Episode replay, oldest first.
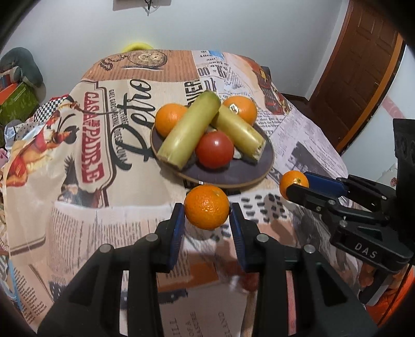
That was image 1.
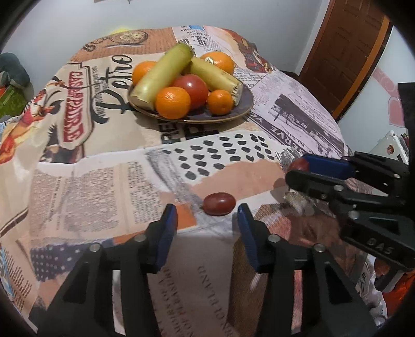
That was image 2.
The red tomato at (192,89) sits 7 inches from the camera.
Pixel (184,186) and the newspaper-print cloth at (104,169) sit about 4 inches from each other.
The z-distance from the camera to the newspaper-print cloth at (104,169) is 6 inches.
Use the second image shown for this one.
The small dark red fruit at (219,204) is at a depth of 5 inches.
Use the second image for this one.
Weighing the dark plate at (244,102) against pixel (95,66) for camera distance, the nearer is the dark plate at (244,102).
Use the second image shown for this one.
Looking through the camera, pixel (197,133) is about 7 inches away.
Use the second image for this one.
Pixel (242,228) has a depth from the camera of 4 inches.
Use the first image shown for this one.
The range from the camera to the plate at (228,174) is 8 inches.
